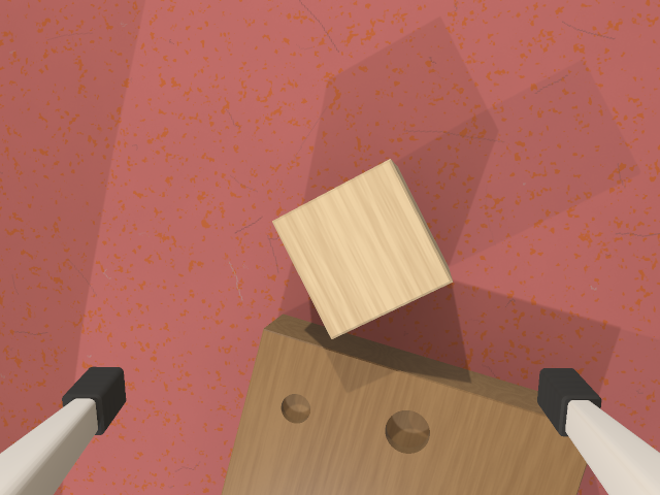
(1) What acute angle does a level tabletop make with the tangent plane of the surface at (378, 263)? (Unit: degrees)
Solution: 0
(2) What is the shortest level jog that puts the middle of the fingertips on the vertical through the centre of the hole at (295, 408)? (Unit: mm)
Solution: 52
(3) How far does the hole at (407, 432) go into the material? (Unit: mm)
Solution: 6
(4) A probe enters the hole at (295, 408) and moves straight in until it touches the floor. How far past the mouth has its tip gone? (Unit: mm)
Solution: 4
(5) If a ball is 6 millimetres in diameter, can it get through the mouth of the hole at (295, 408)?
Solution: yes
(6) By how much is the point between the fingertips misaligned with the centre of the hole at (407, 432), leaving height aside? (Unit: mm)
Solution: 51
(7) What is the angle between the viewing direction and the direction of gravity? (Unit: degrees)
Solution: 11
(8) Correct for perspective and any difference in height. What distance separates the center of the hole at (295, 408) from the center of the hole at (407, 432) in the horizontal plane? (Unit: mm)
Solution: 46
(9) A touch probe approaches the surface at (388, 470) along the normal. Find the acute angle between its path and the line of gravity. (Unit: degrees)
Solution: 0
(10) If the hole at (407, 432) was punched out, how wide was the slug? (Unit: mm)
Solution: 18
